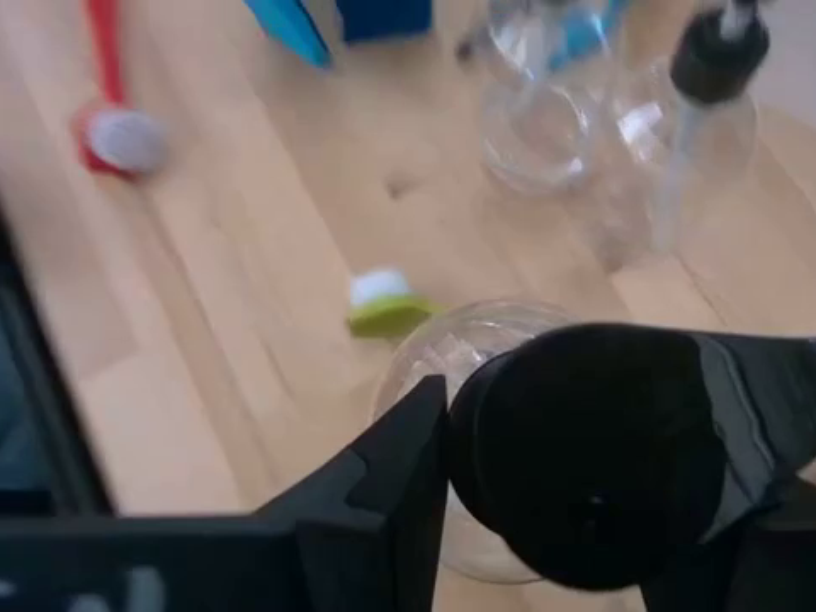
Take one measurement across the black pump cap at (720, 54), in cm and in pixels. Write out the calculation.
Actual size ≈ 2.8 cm
Opposite edges: (684, 36), (754, 71)
Size in pixels = √((754 − 684)² + (71 − 36)²) = 78 px
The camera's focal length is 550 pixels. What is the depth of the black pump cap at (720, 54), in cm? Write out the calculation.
Depth = focal length × actual size / size in pixels = 550 × 2.8 / 78 = 19.7 cm
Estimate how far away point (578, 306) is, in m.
0.351
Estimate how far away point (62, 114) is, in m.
0.389
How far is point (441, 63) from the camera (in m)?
0.389
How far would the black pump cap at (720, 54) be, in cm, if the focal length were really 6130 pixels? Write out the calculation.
Depth = focal length × actual size / size in pixels = 6130 × 2.8 / 78 = 220.1 cm
